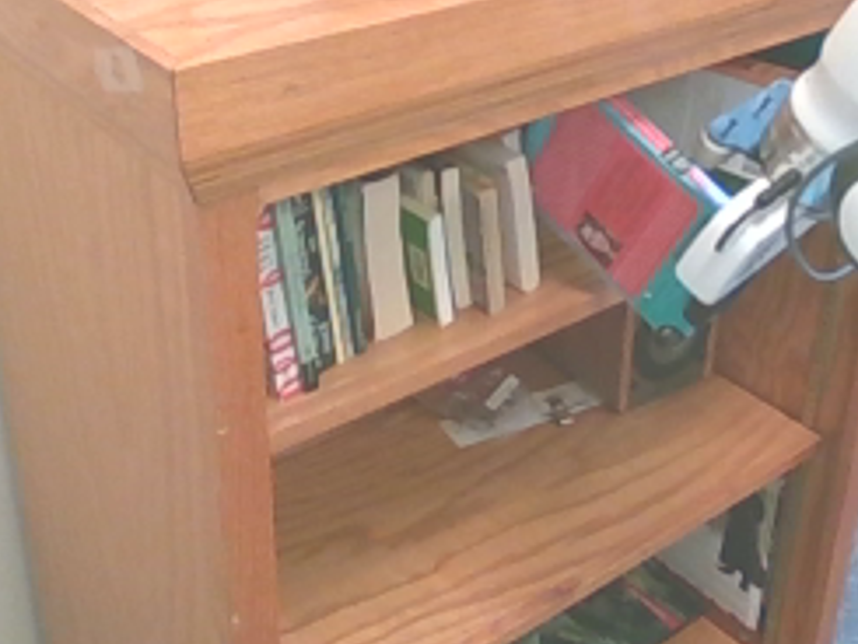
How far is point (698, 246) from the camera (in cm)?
92.9
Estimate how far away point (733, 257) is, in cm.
91.5
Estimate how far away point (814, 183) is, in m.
0.918
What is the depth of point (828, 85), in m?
0.883
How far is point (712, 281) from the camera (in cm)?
93.1
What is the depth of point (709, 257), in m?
0.926
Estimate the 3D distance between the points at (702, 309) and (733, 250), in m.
0.155
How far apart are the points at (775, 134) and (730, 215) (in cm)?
6.5
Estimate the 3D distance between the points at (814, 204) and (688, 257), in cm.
8.9
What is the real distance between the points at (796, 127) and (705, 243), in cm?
9.5
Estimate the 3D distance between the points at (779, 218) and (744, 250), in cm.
3.3
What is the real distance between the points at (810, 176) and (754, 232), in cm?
5.3
